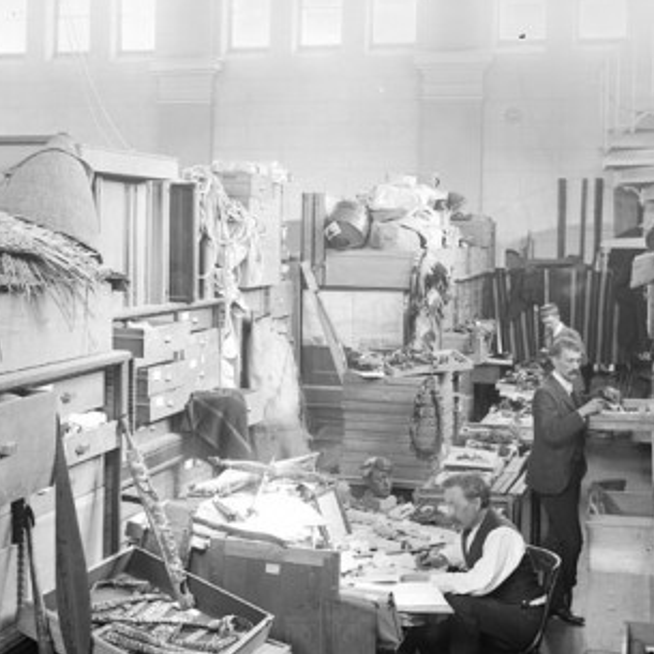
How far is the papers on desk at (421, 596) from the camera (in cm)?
573.0
